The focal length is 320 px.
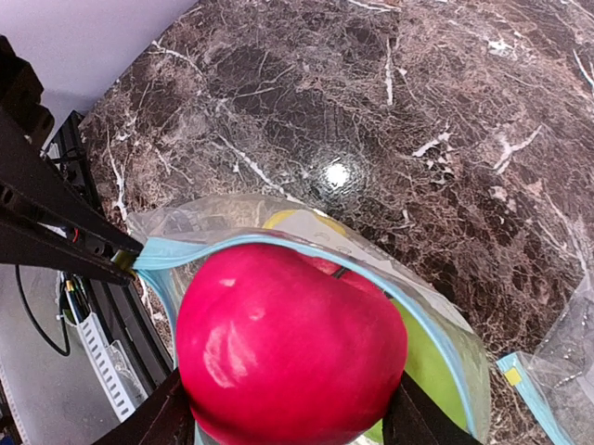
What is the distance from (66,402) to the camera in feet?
1.08

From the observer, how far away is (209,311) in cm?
7.3

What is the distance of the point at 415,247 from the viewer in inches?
9.24

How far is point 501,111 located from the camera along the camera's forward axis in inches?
8.97

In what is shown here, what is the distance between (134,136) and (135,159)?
38 mm

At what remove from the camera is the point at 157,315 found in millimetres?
303

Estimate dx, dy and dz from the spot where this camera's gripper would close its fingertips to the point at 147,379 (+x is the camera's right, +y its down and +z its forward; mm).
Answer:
(-153, 117, 198)

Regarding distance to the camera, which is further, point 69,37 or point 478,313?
point 69,37

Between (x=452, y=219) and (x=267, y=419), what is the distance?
0.22m

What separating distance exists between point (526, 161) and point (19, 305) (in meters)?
0.74

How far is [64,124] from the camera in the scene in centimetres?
46.0

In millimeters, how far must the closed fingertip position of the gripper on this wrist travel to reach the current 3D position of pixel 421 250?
176

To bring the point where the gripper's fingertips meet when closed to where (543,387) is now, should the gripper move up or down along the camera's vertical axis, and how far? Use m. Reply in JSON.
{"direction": "down", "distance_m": 0.075}

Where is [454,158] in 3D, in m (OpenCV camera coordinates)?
(0.138, -0.053, 0.237)

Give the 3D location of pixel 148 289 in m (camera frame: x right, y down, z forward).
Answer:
(-0.149, 0.071, 0.313)

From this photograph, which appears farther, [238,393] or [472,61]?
[472,61]

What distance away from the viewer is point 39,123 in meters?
0.11

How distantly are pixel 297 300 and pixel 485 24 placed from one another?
1.156 ft

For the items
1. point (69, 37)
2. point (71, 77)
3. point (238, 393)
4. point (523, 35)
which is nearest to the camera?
point (238, 393)

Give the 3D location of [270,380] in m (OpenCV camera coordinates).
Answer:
(-0.004, 0.036, 0.066)

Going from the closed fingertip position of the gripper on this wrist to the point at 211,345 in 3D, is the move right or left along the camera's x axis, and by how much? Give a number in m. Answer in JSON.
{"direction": "left", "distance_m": 0.019}

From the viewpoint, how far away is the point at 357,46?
0.29 metres

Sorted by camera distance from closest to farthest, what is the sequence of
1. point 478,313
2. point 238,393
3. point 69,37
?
point 238,393 → point 478,313 → point 69,37

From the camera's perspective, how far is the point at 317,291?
76 mm

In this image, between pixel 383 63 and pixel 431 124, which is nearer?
pixel 431 124

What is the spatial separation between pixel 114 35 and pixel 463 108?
0.50 meters

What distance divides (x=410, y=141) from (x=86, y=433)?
0.52 m
